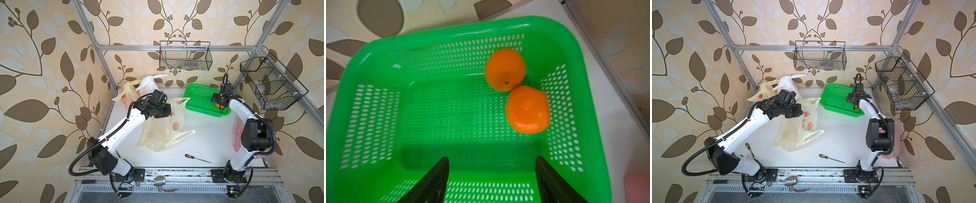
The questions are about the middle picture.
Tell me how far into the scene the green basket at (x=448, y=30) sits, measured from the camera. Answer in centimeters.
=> roughly 18.6 centimeters
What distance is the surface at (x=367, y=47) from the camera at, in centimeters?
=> roughly 20.8 centimeters
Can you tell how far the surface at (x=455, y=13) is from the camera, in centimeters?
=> roughly 28.5 centimeters
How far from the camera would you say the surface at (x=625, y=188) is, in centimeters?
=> roughly 18.4 centimeters
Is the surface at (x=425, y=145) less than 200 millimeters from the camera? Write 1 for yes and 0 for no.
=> 0
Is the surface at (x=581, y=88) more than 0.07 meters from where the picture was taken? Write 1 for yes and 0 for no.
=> 1
